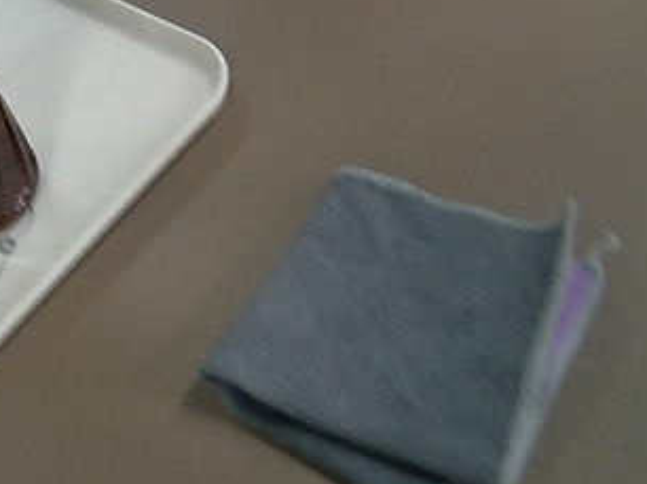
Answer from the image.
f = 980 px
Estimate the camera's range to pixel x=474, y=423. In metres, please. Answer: 0.382
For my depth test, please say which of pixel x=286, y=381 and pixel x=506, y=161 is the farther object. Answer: pixel x=506, y=161
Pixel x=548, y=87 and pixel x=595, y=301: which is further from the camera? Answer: pixel x=548, y=87
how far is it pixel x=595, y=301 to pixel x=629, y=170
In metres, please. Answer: 0.075
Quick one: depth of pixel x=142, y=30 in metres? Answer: 0.536
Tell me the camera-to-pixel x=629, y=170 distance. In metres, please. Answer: 0.463
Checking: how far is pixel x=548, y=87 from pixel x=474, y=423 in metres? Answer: 0.189
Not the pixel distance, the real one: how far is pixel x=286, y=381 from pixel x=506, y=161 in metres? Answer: 0.154
